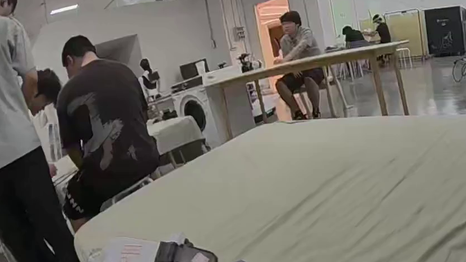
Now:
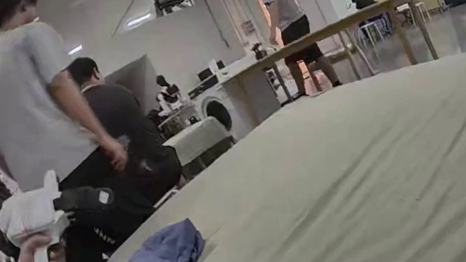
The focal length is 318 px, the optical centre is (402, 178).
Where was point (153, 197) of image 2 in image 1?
[127, 182]
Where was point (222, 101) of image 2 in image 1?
[201, 103]
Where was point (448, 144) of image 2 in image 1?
[386, 191]
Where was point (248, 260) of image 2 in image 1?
[224, 247]
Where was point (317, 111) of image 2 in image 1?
[289, 140]
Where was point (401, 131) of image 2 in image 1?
[355, 174]
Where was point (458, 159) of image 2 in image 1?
[390, 203]
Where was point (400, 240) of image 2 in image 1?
[338, 249]
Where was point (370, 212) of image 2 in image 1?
[321, 229]
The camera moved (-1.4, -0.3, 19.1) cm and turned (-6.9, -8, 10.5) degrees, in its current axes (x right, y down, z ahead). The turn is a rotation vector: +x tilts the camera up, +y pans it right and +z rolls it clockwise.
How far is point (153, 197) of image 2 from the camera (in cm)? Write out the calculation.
In image 1: (127, 182)
Lens distortion: too large to triangulate
Estimated depth ≈ 116.0 cm
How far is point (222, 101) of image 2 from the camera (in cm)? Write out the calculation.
In image 1: (201, 103)
Lens distortion: too large to triangulate
Estimated depth ≈ 257.4 cm
